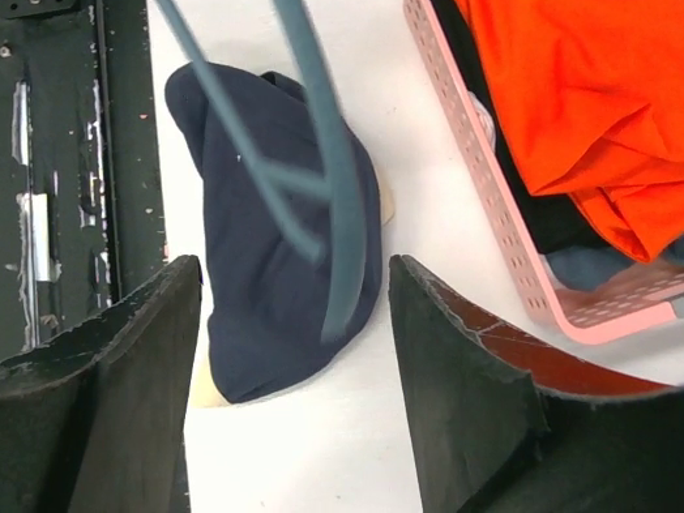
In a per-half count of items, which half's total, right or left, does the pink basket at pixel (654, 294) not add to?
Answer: left
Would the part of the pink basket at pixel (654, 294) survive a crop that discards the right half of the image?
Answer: no
